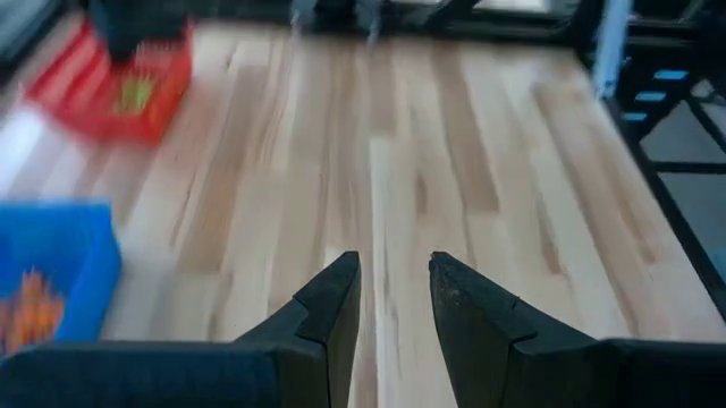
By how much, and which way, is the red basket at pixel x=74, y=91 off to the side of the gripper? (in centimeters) Left 31.6 centimeters
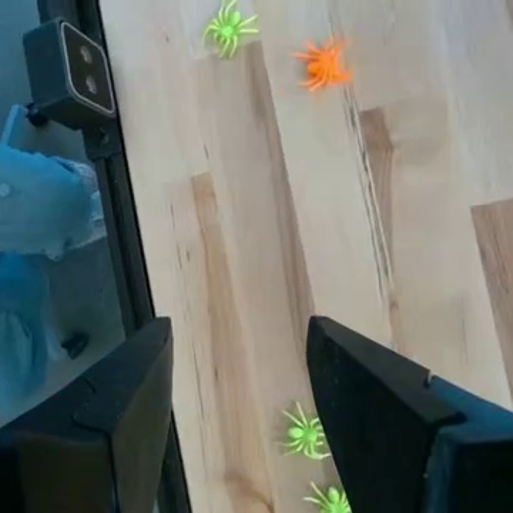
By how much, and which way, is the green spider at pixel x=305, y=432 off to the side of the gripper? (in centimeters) Right 4.7 centimeters
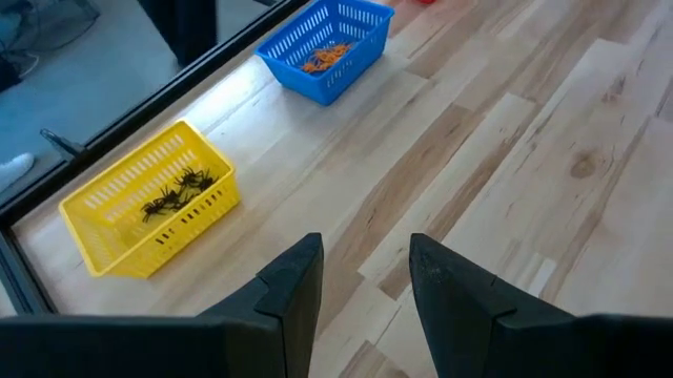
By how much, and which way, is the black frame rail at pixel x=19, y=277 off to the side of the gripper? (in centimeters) Left 33.9 centimeters
